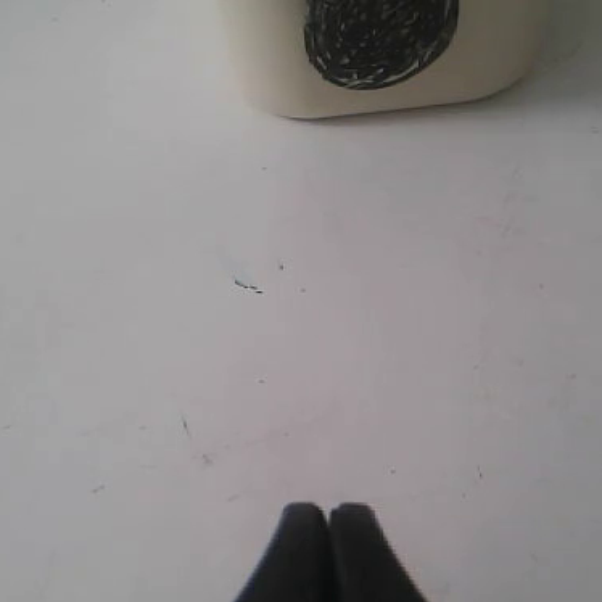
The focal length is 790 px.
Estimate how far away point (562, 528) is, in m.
0.228
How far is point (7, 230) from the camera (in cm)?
33.6
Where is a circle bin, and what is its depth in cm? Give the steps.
Pixel: (383, 55)
Opposite edges: (234, 58), (533, 58)
Size in pixels = 533 - 234 = 299 px
True size ≈ 13.5 cm
Distance from the camera = focal length · true size / size in pixels = 790 · 13.5 / 299 = 35.7 cm
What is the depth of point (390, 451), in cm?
24.9
